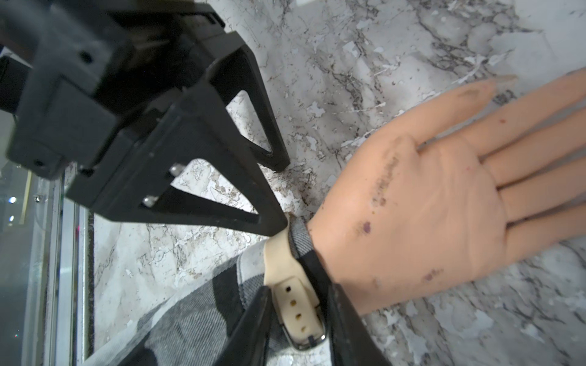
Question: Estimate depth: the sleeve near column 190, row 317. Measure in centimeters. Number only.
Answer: 10.2

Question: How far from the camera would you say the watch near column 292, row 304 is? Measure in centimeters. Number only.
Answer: 9.3

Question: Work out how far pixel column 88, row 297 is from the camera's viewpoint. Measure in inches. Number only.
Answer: 8.3

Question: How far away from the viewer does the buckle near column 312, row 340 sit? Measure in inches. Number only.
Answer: 3.6

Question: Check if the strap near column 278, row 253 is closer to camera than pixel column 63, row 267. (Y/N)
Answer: Y

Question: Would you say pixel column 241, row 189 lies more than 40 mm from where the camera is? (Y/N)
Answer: Y

